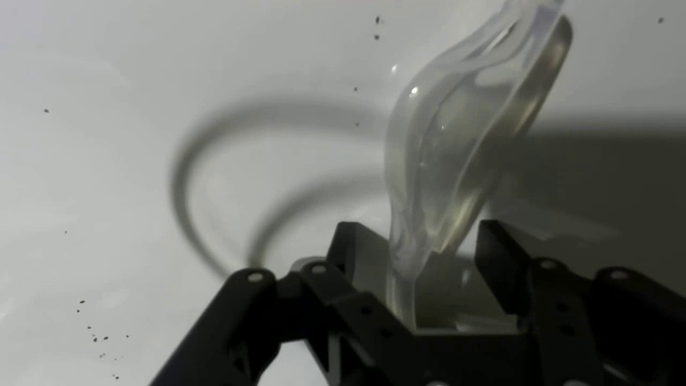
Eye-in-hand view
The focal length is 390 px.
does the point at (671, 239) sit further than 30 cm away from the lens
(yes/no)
No

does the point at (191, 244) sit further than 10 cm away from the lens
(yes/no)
Yes

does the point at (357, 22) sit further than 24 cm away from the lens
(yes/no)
No

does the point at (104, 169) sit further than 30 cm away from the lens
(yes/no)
No

